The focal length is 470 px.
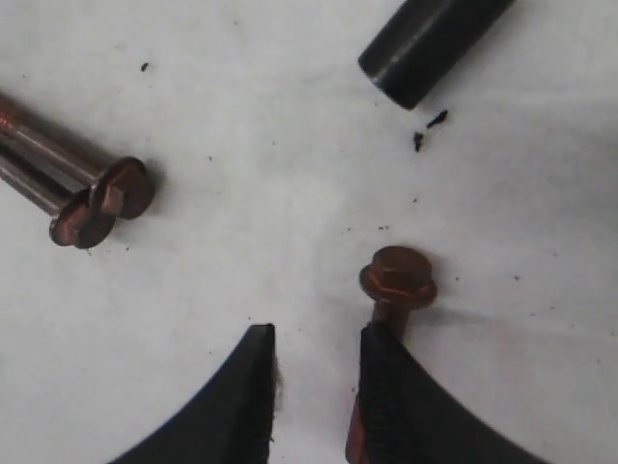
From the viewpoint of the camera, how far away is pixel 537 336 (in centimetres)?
13.0

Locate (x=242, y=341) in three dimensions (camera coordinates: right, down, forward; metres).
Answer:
(-0.015, 0.027, 0.097)

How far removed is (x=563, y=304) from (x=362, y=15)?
0.090 meters

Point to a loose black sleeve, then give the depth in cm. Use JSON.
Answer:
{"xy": [434, 43], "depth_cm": 10.1}

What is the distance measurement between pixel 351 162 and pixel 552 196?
0.168 ft

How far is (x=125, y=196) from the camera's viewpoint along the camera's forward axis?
140 mm

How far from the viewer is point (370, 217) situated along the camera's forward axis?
134 millimetres

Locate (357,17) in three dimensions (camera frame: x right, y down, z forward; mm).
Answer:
(11, -48, 119)

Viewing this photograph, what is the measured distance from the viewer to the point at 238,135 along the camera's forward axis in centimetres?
13.9

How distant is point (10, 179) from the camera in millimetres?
155

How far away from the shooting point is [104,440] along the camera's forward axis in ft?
0.645

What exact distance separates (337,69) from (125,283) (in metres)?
0.106

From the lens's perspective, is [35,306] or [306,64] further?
[35,306]

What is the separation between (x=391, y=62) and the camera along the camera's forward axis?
0.103 m

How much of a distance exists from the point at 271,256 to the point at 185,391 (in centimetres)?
6.7

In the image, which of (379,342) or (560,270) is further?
(560,270)

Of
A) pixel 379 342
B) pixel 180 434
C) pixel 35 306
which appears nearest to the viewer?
pixel 180 434

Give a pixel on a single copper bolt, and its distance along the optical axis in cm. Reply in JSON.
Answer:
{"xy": [398, 276], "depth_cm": 12.2}

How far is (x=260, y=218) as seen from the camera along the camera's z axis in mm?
145
